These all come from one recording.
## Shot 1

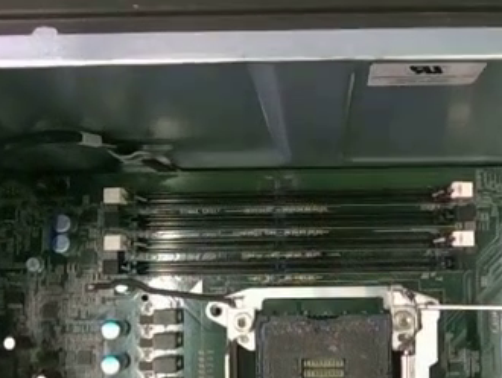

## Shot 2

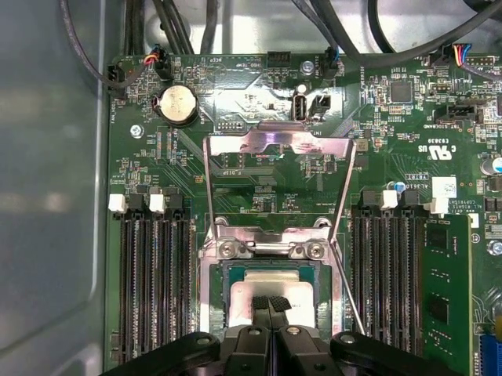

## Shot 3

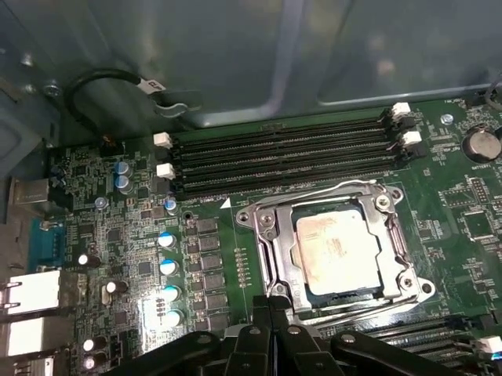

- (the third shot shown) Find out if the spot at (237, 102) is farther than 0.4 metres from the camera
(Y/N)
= N.
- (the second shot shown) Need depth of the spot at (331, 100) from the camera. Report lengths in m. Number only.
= 0.171
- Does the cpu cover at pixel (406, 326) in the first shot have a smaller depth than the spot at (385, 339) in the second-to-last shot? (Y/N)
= N.
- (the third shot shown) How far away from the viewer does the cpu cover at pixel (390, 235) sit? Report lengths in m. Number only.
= 0.176
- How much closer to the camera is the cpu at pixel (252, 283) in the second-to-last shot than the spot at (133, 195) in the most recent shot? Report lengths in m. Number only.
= 0.026
